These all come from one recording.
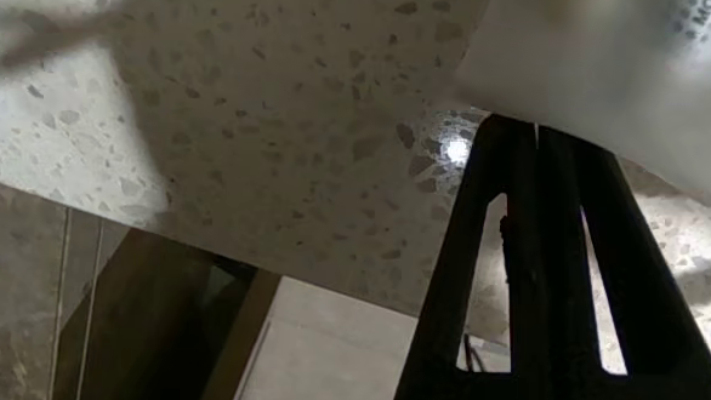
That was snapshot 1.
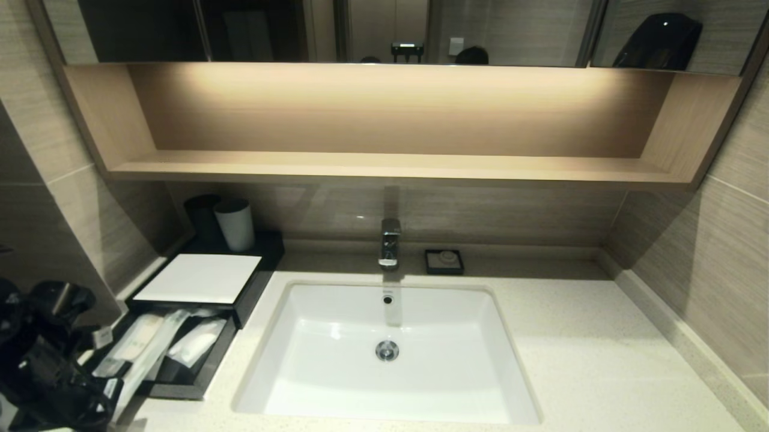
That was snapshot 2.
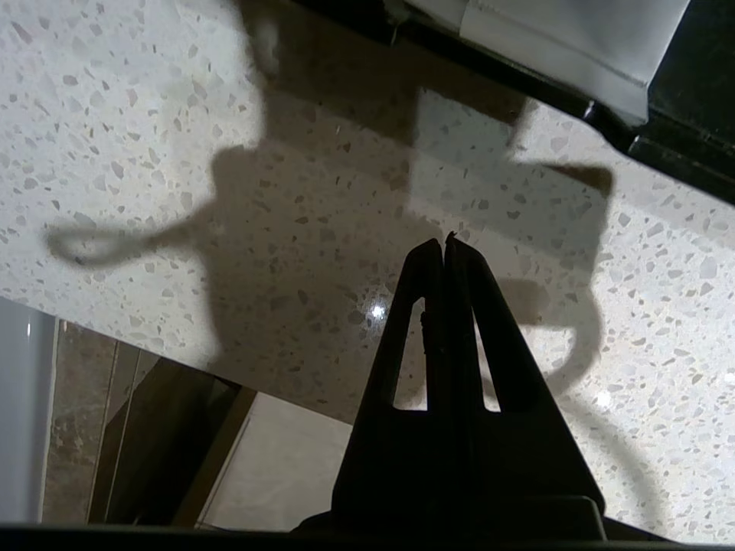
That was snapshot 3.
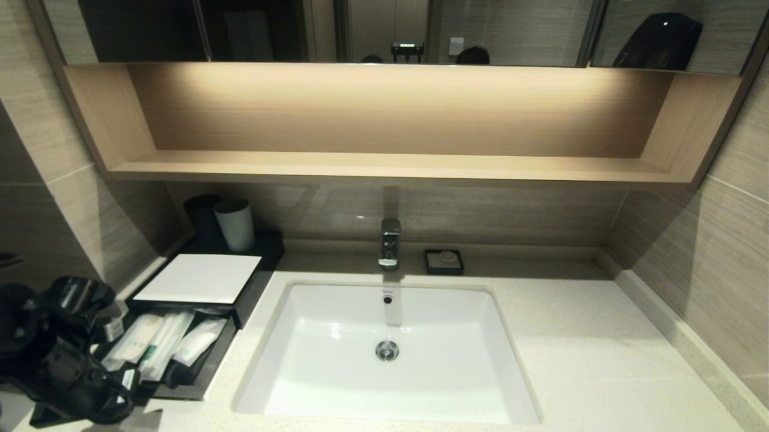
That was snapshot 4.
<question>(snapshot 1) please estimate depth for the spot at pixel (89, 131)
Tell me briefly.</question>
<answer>Approximately 6.9 inches.</answer>
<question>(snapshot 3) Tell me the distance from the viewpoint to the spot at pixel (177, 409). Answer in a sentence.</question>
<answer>The depth is 40.7 inches.</answer>
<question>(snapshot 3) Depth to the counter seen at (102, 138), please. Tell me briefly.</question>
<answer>Looks like 6.0 inches.</answer>
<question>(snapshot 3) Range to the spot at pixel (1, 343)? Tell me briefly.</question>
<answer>About 21.0 inches.</answer>
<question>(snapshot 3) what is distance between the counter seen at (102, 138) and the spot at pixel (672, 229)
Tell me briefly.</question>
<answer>About 6.7 inches.</answer>
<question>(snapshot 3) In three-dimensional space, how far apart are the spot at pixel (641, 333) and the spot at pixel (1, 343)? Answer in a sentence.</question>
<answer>It comes to 23.6 inches.</answer>
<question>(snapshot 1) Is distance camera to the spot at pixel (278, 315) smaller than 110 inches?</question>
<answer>Yes.</answer>
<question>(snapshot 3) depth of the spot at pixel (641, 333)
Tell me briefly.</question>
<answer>6.2 inches.</answer>
